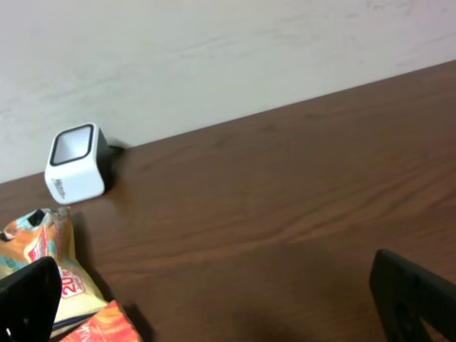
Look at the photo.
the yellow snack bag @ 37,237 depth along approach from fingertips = 23.3 centimeters
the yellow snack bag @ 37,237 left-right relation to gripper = Left
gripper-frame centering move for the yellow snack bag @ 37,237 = Left 21.2 centimeters / down 16.0 centimeters
